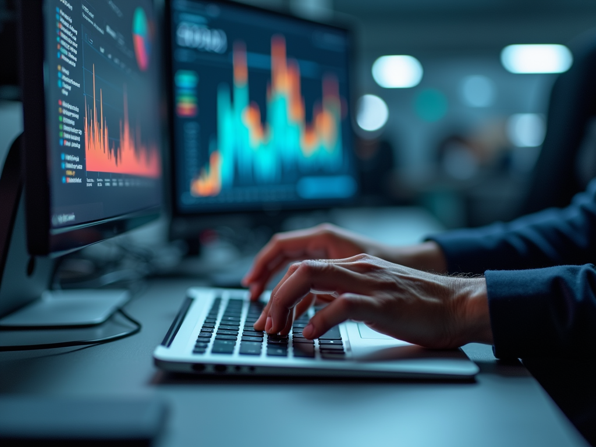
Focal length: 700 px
**Estimate the distance from the camera to the laptop keyboard @ x=262, y=340. Answer in inches. Format: JSON**
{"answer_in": 20.1}

